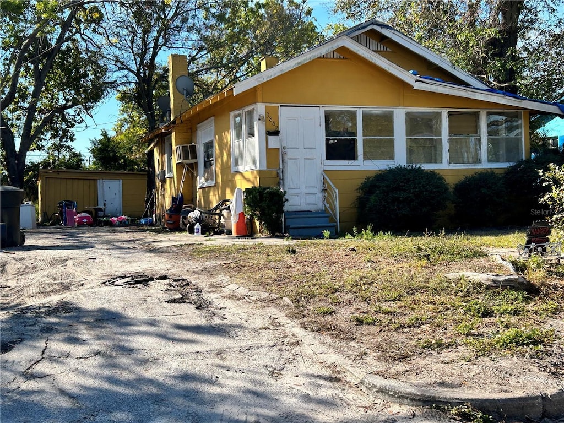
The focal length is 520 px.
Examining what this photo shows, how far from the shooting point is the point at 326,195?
12703mm

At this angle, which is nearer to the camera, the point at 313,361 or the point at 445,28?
the point at 313,361

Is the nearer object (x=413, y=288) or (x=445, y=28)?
(x=413, y=288)

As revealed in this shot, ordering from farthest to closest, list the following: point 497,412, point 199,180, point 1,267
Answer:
point 199,180
point 1,267
point 497,412

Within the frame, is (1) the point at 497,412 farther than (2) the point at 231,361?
No

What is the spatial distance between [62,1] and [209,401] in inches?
574

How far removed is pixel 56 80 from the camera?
23.1 meters

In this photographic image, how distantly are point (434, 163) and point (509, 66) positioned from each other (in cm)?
612

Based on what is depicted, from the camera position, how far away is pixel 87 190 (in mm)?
24797

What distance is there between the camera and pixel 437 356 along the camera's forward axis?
409 cm

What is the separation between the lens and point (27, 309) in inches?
220

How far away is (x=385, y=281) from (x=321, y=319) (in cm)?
134

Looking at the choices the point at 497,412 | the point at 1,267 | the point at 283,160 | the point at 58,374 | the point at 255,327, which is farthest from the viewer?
the point at 283,160

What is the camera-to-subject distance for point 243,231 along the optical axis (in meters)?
11.7

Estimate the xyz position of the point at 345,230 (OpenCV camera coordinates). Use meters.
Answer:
(1.57, 0.47, 12.80)

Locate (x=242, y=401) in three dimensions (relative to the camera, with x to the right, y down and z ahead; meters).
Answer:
(-0.27, 1.29, 3.51)

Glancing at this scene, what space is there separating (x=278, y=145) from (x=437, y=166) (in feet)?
14.6

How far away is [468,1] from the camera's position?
696 inches

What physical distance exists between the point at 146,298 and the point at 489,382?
12.4 ft

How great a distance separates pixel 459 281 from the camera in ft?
18.9

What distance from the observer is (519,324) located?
4.65 m

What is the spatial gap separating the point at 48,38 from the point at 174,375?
20.0 metres

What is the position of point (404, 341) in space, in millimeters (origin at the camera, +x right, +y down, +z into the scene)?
(1045, 1111, 4410)
